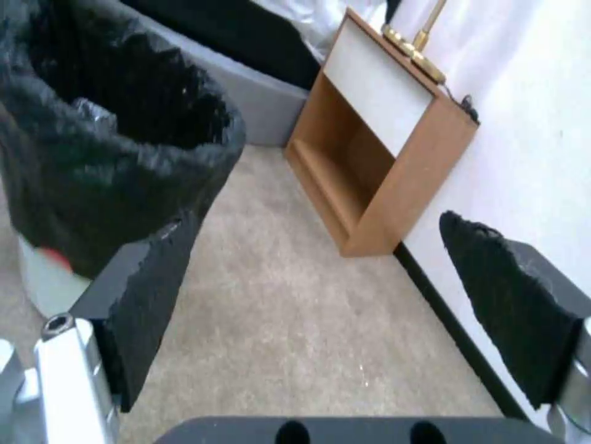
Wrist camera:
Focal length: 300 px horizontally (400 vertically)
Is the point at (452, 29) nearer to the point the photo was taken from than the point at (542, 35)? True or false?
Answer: False
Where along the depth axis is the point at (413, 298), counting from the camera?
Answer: 1028 millimetres
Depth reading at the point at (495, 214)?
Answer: 941 millimetres
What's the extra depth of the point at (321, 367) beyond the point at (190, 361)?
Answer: 139 millimetres
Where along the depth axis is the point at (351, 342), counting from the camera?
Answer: 725 millimetres
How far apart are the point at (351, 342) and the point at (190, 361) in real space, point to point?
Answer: 389 millimetres
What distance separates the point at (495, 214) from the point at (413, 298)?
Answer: 324 millimetres
